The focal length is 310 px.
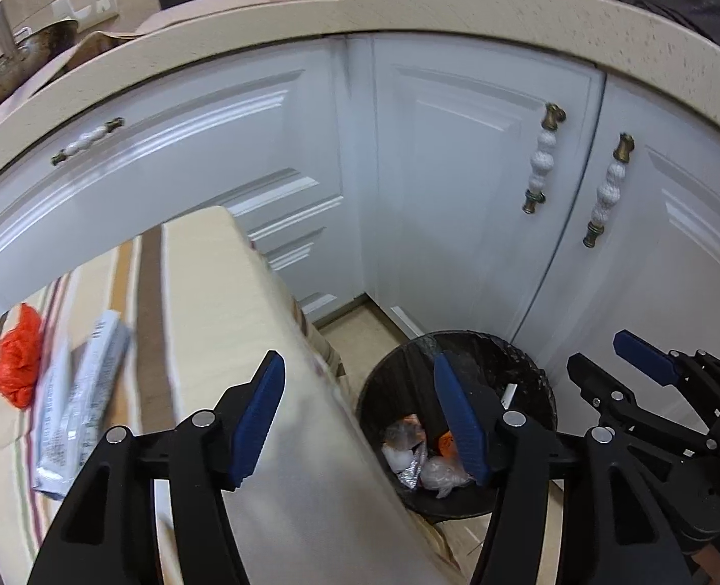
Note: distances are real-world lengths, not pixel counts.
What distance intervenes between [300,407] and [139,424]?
0.344 ft

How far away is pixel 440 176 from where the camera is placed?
16.11 inches

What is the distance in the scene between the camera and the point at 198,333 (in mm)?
191

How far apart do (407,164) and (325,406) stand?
1.324 ft

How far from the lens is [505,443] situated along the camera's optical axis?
0.232 ft

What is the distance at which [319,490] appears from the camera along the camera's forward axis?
126mm

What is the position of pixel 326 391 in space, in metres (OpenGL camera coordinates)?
(-0.020, -0.058, -0.177)

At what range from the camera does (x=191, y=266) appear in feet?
0.788

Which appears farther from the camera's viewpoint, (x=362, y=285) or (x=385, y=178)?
(x=362, y=285)

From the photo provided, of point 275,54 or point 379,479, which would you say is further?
point 275,54

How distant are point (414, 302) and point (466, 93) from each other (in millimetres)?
434

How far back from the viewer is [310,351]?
211 mm

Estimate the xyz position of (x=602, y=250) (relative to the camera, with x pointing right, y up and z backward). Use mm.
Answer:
(250, 40, -251)

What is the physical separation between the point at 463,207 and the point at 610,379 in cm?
32.5

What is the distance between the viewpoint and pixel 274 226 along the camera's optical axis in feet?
1.836

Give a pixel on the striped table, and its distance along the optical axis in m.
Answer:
(197, 276), 0.231 m

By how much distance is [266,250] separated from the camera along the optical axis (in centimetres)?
58.2

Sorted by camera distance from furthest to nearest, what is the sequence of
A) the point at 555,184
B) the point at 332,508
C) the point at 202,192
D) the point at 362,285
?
1. the point at 362,285
2. the point at 202,192
3. the point at 555,184
4. the point at 332,508

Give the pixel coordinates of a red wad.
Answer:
[18, 363]
